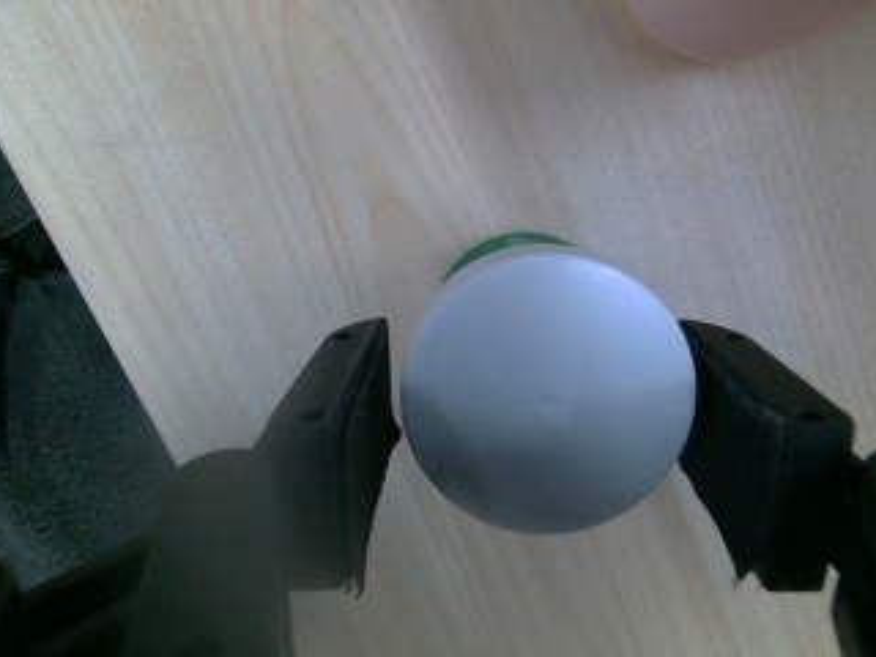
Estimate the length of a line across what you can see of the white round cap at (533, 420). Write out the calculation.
Real span ~ 3.7 cm
Endpoints: (485, 518), (610, 268)
Span in pixels = sqrt((610 - 485)**2 + (518 - 268)**2) = 280 px
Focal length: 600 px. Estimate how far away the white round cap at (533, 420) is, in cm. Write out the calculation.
Distance from the camera = focal length * real span / span in pixels = 600 * 3.7 / 280 = 7.9 cm
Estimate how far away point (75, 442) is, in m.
0.21
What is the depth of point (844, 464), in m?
0.07
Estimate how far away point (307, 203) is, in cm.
13.0
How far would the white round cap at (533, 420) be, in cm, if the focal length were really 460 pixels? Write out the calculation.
Distance from the camera = focal length * real span / span in pixels = 460 * 3.7 / 280 = 6.1 cm
